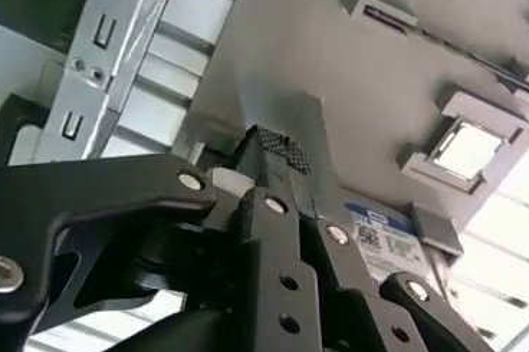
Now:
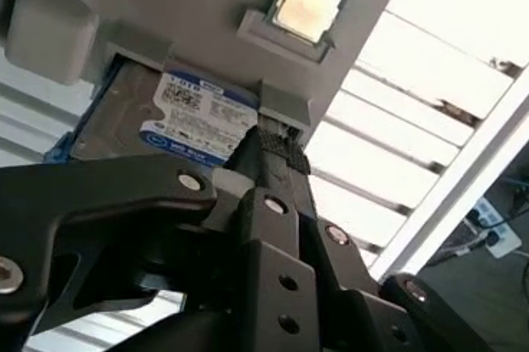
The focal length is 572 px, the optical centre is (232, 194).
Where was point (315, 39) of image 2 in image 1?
[470, 176]
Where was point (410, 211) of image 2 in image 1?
[524, 304]
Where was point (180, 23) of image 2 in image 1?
[348, 158]
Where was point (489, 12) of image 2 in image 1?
out of view
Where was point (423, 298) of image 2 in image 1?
on the gripper
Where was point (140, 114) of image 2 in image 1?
hidden
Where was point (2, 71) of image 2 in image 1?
hidden
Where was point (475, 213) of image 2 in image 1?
hidden
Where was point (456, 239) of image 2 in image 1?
hidden
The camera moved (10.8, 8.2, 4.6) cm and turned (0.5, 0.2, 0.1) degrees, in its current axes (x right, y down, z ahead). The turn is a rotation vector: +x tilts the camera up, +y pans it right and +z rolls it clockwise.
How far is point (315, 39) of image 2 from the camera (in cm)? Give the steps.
Same point in image 1: (470, 176)
Lens distortion: small
Without the rotation = (470, 176) rotated by (-0.5, -0.2, -0.1) degrees = (468, 181)
Parallax in x = 468 − 315 = 153 px
Pixels from centre = 468 − 232 = 236 px
Depth = (focal length × move right − pixels from centre × move ahead) / parallax = (572 × 10.8 − 236 × 4.6) / 153 = (6177.6 − 1085.6) / 153 = 5092 / 153 = 33.3 cm
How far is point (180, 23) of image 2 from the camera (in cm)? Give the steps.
Same point in image 1: (348, 158)
Lens distortion: small
Without the rotation = (348, 158) rotated by (-0.5, -0.2, -0.1) degrees = (346, 163)
Parallax in x = 346 − 180 = 166 px
Pixels from centre = 346 − 232 = 114 px
Depth = (focal length × move right − pixels from centre × move ahead) / parallax = (572 × 10.8 − 114 × 4.6) / 166 = (6177.6 − 524.4) / 166 = 5653.2 / 166 = 34.1 cm
